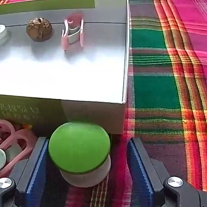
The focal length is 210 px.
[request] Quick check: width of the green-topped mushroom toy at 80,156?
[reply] Roughly 3.2cm
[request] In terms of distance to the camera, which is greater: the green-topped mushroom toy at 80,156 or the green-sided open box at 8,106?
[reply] The green-sided open box
